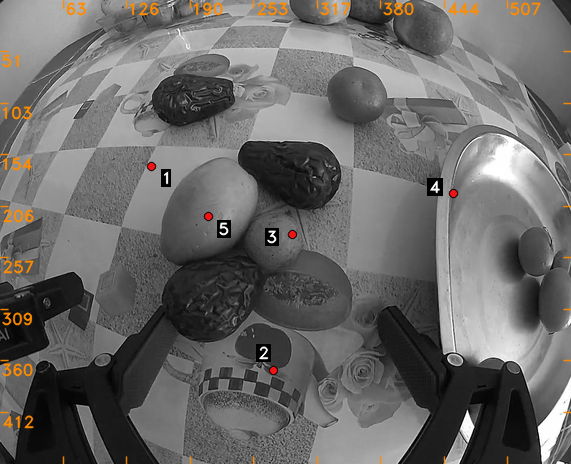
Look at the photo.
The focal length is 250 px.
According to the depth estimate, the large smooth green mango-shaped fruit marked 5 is 0.09 metres from the camera.
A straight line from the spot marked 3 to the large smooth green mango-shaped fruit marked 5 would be 0.04 metres long.
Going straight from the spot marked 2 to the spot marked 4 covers 0.14 metres.
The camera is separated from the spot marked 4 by 0.12 metres.
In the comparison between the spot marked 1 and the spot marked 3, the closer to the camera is the spot marked 3.
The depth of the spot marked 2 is 0.10 metres.
